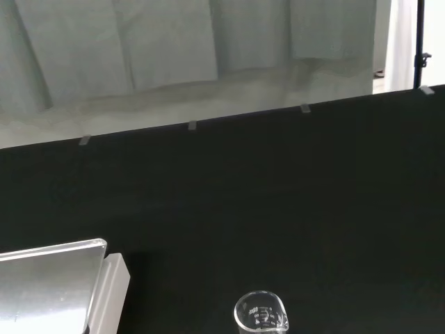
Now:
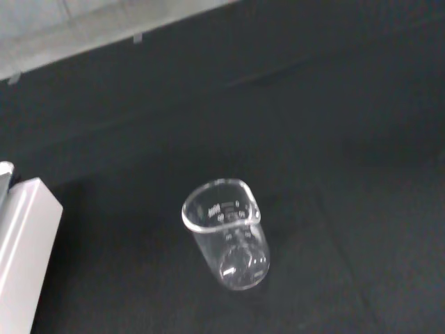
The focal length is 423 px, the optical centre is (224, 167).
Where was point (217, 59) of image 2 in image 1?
[258, 163]
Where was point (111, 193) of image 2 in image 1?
[167, 270]
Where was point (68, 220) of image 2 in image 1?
[133, 287]
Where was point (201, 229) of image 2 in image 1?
[246, 328]
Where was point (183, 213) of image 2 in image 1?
[235, 312]
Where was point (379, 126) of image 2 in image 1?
[379, 256]
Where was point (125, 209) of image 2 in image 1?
[178, 286]
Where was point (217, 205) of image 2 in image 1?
[256, 308]
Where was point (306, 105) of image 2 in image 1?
[326, 224]
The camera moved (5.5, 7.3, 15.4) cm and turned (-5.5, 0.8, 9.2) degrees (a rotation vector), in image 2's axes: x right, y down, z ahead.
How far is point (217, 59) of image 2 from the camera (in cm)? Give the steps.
Same point in image 1: (258, 163)
Lens distortion: small
Without the rotation = (258, 163) rotated by (5.5, -0.8, -9.2) degrees = (248, 117)
Disparity in y = 117 - 59 = 58 px
Pixels from centre = 117 - 167 = -50 px
Depth = (focal length · move down - pixels from centre · move ahead) / disparity = (423 · 7.3 - (-50) · 15.4) / 58 = (3087.9 - (-770)) / 58 = 3857.9 / 58 = 66.5 cm
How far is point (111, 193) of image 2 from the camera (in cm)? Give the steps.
Same point in image 1: (167, 270)
Lens distortion: small
Without the rotation = (167, 270) rotated by (5.5, -0.8, -9.2) degrees = (176, 236)
Disparity in x = 176 - 111 = 65 px
Pixels from centre = 176 - 224 = -48 px
Depth = (focal length · move right - pixels from centre · move ahead) / disparity = (423 · 5.5 - (-48) · 15.4) / 65 = (2326.5 - (-739.2)) / 65 = 3065.7 / 65 = 47.2 cm
